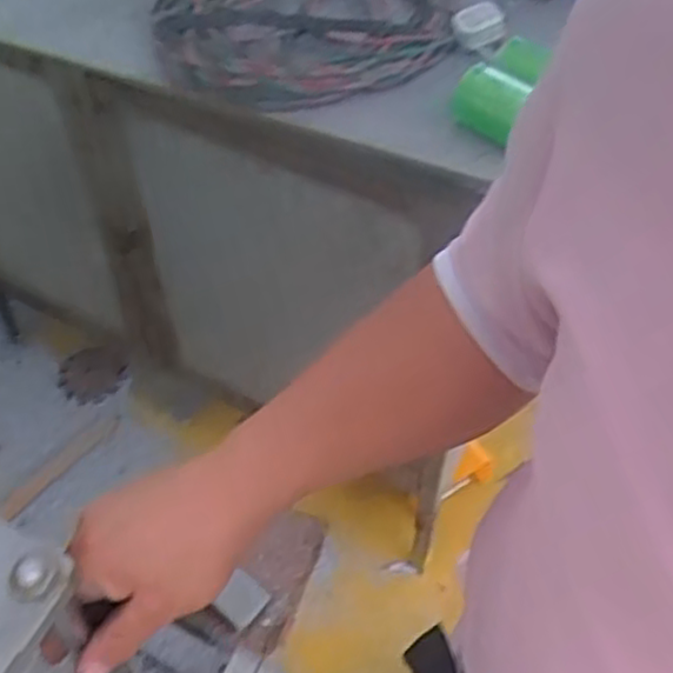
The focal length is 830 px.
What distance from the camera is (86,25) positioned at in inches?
38.13

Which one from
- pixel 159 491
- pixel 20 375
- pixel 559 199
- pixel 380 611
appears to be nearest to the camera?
pixel 559 199

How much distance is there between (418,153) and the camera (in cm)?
77.6

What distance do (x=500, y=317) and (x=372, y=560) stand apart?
3.732 ft

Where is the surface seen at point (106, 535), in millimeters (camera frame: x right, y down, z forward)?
(-117, 101, 423)

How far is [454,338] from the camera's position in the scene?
478 millimetres

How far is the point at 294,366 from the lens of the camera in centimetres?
111.3

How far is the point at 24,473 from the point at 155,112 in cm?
102.9

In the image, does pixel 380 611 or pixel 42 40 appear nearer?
pixel 42 40

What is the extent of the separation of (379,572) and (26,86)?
39.05 inches

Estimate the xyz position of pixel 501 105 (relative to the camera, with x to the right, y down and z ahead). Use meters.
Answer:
(0.152, -0.213, 0.757)

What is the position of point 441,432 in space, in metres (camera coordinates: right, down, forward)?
(0.061, 0.056, 0.489)

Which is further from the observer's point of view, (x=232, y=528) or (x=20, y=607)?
(x=232, y=528)

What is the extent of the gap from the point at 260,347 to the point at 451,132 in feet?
1.48

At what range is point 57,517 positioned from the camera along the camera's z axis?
1572mm

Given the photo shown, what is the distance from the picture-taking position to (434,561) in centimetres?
148.0

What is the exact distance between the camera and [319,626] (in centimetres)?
143.9

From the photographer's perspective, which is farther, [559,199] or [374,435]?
[374,435]

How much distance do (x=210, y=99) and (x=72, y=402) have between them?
109.0 cm

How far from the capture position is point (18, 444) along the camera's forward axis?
1641 mm

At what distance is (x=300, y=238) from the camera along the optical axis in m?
0.88

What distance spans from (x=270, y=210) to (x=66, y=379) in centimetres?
102.4

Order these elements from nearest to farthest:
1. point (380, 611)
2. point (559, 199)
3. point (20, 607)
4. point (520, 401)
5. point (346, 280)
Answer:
point (559, 199), point (20, 607), point (520, 401), point (346, 280), point (380, 611)
